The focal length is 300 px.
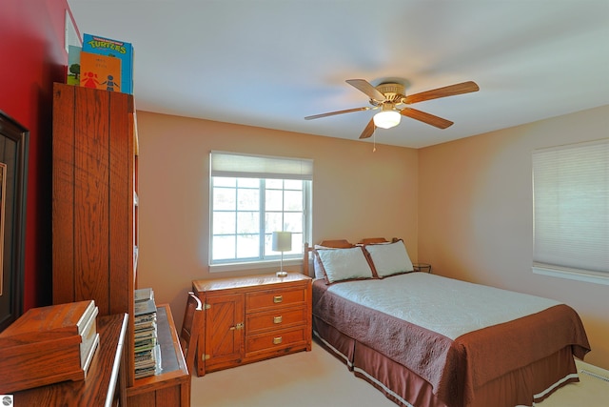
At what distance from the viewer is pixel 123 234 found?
1.14 m

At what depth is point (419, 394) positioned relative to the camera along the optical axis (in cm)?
213

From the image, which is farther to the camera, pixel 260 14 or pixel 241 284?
pixel 241 284

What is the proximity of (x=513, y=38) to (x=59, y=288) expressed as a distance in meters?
2.44

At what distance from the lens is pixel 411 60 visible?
6.32ft

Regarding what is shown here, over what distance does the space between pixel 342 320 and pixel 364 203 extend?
70.6 inches

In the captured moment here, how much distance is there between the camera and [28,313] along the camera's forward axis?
0.79 meters

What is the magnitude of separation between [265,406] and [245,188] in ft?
6.95

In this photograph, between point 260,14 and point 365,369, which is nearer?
point 260,14

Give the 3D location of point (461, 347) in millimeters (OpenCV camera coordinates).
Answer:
(990, 908, 1917)

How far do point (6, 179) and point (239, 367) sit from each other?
8.36 feet

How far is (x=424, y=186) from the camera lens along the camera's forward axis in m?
4.60

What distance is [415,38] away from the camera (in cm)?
169

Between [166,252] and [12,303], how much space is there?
229 cm

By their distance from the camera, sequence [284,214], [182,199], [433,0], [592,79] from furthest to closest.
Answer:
[284,214] > [182,199] > [592,79] > [433,0]

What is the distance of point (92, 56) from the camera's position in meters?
1.21

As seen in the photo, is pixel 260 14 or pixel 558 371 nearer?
pixel 260 14

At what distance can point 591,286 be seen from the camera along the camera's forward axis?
2.82 m

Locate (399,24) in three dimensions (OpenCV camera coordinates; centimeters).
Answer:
(49, -93, 157)

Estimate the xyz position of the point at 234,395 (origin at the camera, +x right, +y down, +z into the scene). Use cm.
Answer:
(-54, 149, 236)

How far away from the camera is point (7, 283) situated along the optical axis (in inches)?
30.8

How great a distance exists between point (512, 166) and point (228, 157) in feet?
10.5

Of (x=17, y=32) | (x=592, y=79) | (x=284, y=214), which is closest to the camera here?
(x=17, y=32)
